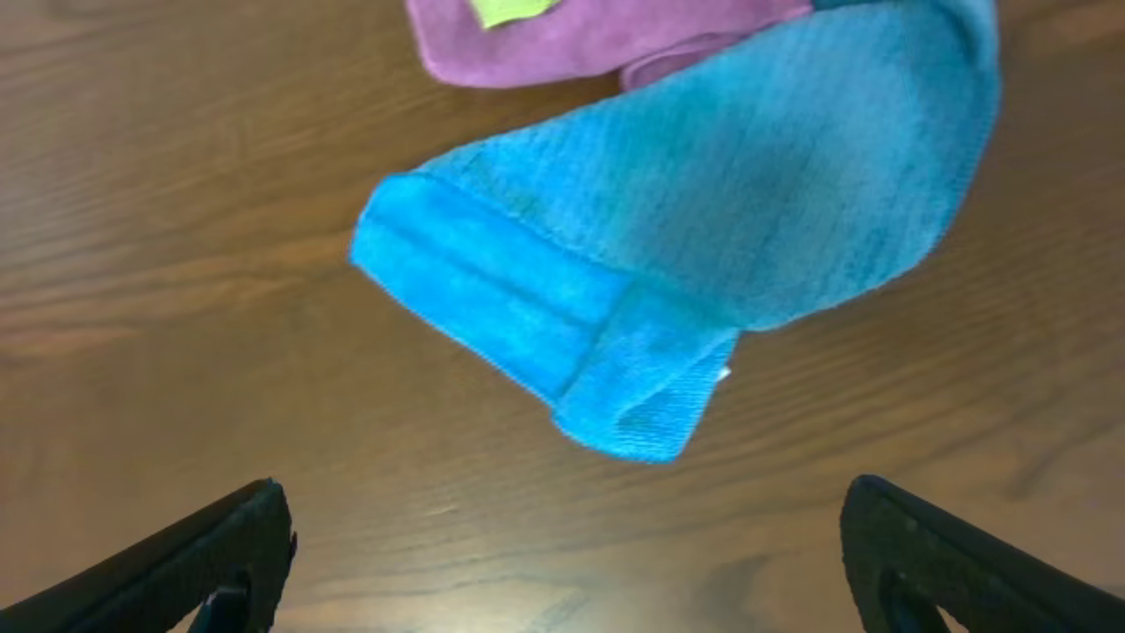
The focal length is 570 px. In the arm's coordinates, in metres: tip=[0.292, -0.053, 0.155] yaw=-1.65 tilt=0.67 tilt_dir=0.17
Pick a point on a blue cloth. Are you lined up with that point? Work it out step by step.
Blue cloth: at (654, 225)
Where the gripper would land, going straight down: (627, 471)
Error right in the picture: about 0.016 m
Error up in the picture: about 0.108 m
Picture right, in the arm's axes = (cos(yaw), sin(yaw)) = (cos(-1.65), sin(-1.65)) = (-0.079, -0.997)
Picture up, in the arm's axes = (-sin(yaw), cos(yaw)) = (0.997, -0.079)
Move = error right * picture right + error up * picture up = 0.016 * (-0.079, -0.997) + 0.108 * (0.997, -0.079) = (0.106, -0.024) m
Goal = tip + move = (0.292, -0.053) + (0.106, -0.024) = (0.398, -0.077) m
Length of the move = sqrt(0.106^2 + (-0.024)^2) = 0.109 m
Lined up (within 0.02 m)? 0.109 >= 0.02, so no
